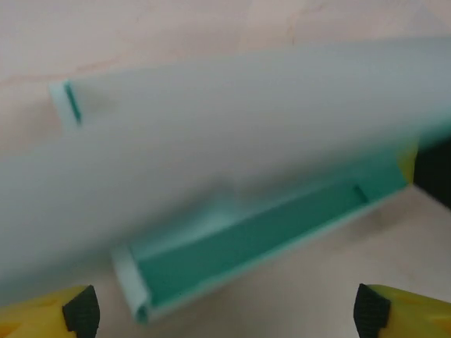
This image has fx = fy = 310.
Q: Hit the small slit at (x=72, y=103) from its left side, as seen in the image: would it move toward the picture's middle?
A: yes
Q: Ranking the objects by how close they appear to the image's bottom edge, closest first, does the narrow trough at (x=261, y=238) rank above the small slit at (x=72, y=103)?
A: yes
Q: After a 180-degree roll of the camera about its lens axis, is the narrow trough at (x=261, y=238) pictured to the left or right of the small slit at (x=72, y=103)?
A: left
